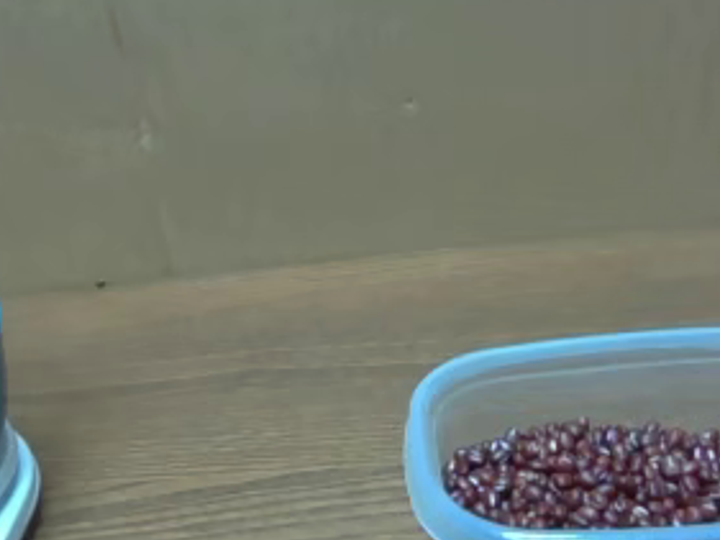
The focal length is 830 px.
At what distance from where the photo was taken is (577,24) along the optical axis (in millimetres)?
567

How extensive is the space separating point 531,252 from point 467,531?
0.37 metres

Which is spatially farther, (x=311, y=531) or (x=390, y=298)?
(x=390, y=298)

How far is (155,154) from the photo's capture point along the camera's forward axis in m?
0.60

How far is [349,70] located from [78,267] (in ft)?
0.85

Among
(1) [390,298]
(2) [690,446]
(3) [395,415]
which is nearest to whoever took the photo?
(2) [690,446]

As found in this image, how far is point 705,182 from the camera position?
61.0cm

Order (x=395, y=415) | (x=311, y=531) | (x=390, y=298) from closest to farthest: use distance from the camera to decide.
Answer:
(x=311, y=531)
(x=395, y=415)
(x=390, y=298)

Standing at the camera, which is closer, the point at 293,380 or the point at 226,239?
the point at 293,380

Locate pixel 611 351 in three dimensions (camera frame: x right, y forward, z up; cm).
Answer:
(10.0, 34.3, -3.3)

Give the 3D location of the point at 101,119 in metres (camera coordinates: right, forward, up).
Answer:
(-0.187, 0.591, 0.109)

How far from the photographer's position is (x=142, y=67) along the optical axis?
57.7cm

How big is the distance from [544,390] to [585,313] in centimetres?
18.3

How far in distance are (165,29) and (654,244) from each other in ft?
1.21

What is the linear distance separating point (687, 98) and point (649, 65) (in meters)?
0.04

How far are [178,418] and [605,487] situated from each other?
24.3 cm

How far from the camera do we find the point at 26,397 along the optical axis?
1.633 ft

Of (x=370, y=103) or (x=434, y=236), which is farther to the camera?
(x=434, y=236)

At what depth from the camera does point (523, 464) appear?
325 millimetres

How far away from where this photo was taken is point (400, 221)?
62.2 centimetres

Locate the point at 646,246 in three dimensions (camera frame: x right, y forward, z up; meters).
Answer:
(0.196, 0.595, 0.015)

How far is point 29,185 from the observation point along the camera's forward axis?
0.61m

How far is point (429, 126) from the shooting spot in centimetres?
59.4
